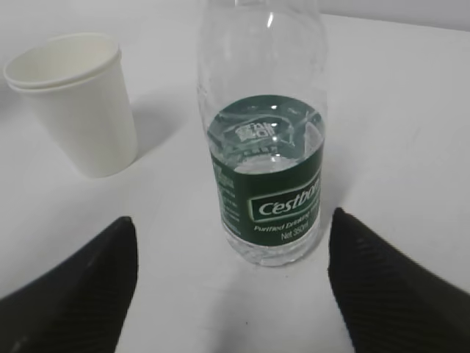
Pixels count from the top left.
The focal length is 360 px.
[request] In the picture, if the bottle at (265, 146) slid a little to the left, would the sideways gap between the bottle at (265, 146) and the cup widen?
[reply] no
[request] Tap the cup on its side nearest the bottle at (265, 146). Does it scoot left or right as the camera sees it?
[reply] left
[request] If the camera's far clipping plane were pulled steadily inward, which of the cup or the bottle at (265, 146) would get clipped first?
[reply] the cup
